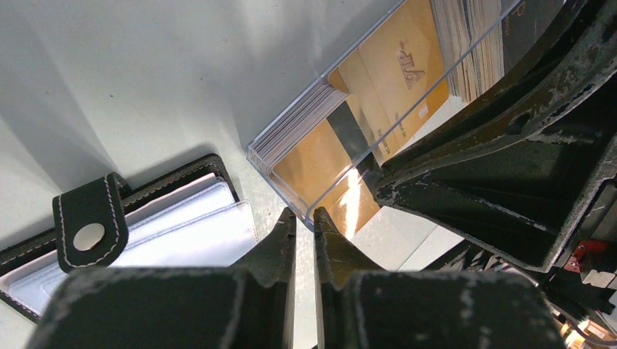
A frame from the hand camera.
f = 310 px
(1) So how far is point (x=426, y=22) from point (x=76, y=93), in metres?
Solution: 0.180 m.
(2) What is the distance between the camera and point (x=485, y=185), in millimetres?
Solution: 132 mm.
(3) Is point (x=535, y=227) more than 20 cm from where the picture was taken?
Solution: No.
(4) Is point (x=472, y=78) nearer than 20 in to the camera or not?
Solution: Yes.
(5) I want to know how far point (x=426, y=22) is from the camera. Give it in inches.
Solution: 7.3 in.
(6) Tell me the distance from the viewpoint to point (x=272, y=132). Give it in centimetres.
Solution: 16.3 cm.
